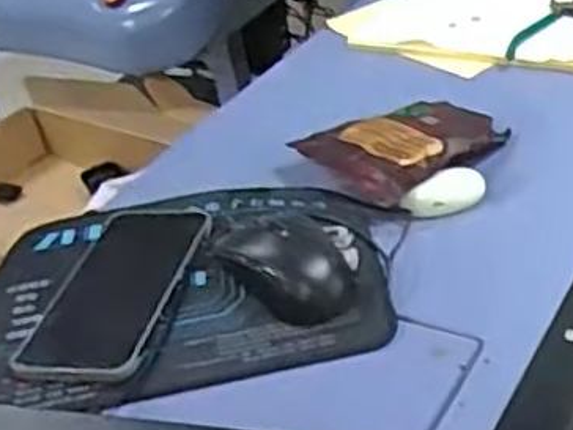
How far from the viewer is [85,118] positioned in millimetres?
1373

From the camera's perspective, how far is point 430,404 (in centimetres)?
50.3

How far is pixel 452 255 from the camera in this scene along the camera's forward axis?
2.015ft

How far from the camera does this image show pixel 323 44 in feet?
2.95

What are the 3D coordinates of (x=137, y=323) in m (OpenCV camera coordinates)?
(-0.087, 0.064, 0.586)

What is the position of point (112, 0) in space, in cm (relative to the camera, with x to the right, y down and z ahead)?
(-28.9, -36.1, 160.4)

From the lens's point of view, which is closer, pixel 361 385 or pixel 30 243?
pixel 361 385

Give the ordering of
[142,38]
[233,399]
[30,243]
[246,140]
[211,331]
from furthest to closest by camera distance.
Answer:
[142,38], [246,140], [30,243], [211,331], [233,399]

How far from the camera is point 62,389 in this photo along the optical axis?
1.849 feet

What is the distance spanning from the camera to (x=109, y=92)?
1.46m

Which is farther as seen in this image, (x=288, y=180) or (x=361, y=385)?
(x=288, y=180)

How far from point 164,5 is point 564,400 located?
126.1 centimetres

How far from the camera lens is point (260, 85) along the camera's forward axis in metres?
0.87

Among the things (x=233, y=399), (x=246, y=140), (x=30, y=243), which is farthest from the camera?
(x=246, y=140)

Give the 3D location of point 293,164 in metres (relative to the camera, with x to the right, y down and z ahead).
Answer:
(0.007, -0.041, 0.756)

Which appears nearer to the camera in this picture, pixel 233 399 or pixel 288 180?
pixel 233 399

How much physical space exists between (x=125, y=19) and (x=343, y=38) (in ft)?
2.73

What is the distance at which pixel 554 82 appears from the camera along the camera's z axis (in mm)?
792

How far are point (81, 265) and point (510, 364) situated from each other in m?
0.30

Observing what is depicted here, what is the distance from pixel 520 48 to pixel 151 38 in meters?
0.95

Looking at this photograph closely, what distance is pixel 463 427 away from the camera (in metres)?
0.49

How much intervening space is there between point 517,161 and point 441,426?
0.944 ft

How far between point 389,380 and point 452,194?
19.6 centimetres
